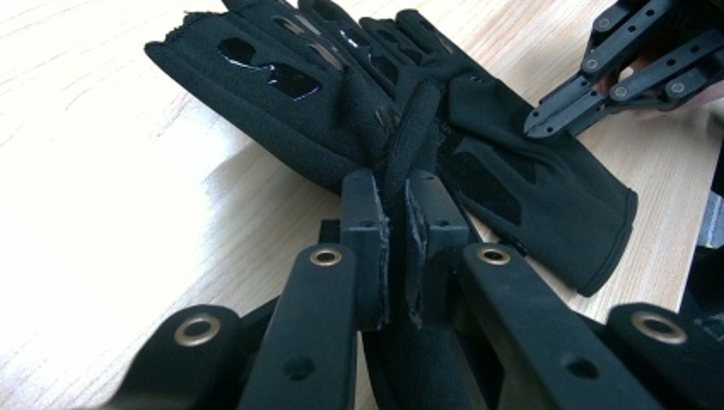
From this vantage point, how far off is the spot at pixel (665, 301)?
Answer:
The camera is 207 mm from the spot at pixel (665, 301).
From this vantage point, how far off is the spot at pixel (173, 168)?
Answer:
The camera is 159 mm from the spot at pixel (173, 168).
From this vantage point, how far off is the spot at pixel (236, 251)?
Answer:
The camera is 151 mm from the spot at pixel (236, 251).
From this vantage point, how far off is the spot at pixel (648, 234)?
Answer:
The camera is 224 mm from the spot at pixel (648, 234).
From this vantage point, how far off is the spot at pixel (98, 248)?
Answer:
The camera is 138 mm from the spot at pixel (98, 248).
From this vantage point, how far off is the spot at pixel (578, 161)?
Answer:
The camera is 220 mm from the spot at pixel (578, 161).
